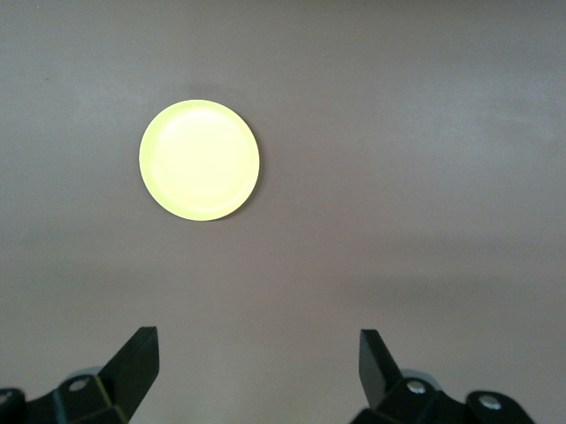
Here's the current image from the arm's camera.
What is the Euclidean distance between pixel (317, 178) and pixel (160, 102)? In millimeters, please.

Approximately 271 mm.

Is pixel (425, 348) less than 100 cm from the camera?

Yes

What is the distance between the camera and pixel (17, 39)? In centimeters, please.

It's about 51.2 cm away.

